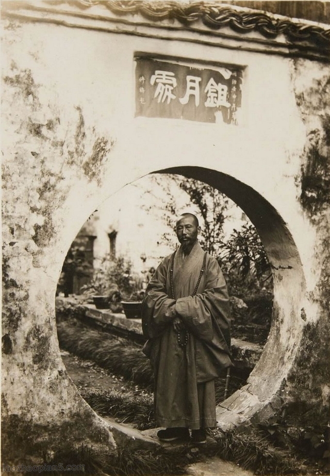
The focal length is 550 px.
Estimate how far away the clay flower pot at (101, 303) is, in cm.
1029.7
